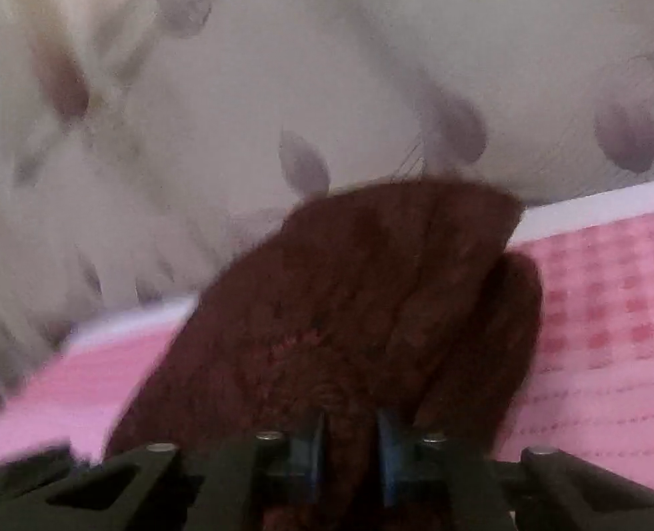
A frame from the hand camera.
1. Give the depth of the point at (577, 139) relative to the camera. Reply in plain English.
The image puts the point at (577, 139) at a depth of 375 mm.
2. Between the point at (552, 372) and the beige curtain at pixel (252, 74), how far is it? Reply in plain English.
The direct distance between the beige curtain at pixel (252, 74) and the point at (552, 372) works out to 407 mm.
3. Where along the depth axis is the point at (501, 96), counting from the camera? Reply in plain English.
The image puts the point at (501, 96) at a depth of 369 mm.
